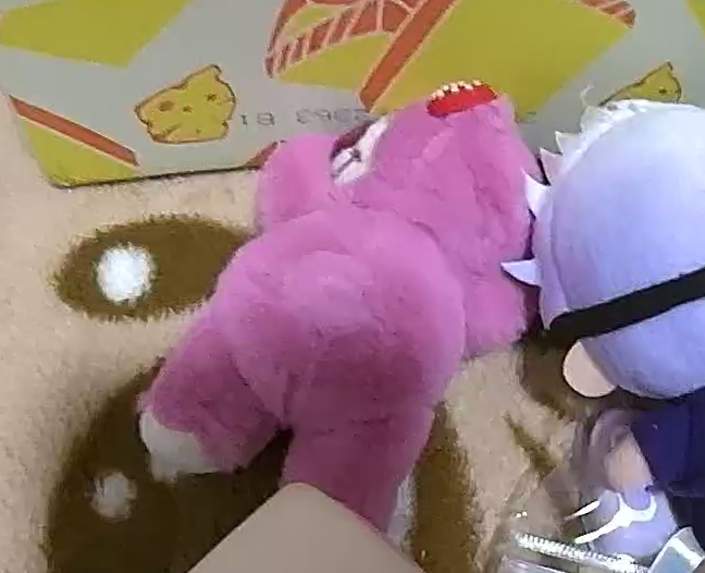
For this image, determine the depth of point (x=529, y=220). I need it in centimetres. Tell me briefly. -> Somewhere near 16 cm.
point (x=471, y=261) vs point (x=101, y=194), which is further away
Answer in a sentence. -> The farther one is point (x=101, y=194).
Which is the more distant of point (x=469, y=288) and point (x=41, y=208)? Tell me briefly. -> Point (x=41, y=208).
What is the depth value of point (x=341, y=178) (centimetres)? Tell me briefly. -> Close to 16 cm.
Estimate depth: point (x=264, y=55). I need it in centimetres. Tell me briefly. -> Roughly 16 cm from the viewpoint.
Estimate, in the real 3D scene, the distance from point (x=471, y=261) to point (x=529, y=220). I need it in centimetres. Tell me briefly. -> 2 cm or so.
